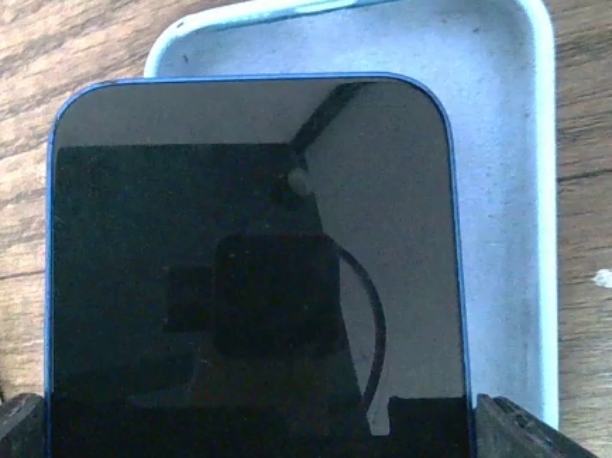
<question>Distance of the point at (88, 415) from the lens?</question>
<answer>8.8 cm</answer>
<question>Distance of the point at (81, 113) from the lens?</question>
<answer>9.3 cm</answer>
<question>Distance of the point at (380, 423) from the lens?</question>
<answer>9.0 cm</answer>
<question>Distance of the point at (59, 41) from the lens?</question>
<answer>12.8 cm</answer>
<question>Distance of the point at (169, 27) from the lens?</question>
<answer>10.8 cm</answer>
<question>Distance of the point at (377, 371) from the lens?</question>
<answer>9.1 cm</answer>
<question>Along the viewing direction, how far away is the point at (607, 244)?</question>
<answer>10.5 cm</answer>
